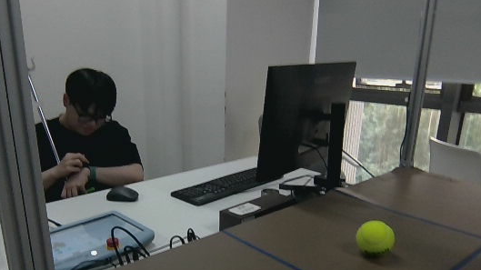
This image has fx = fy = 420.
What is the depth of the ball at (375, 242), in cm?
80.4
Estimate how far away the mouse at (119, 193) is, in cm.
138.6
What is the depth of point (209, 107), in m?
2.587
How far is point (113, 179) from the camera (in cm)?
167.3
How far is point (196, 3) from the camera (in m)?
2.478
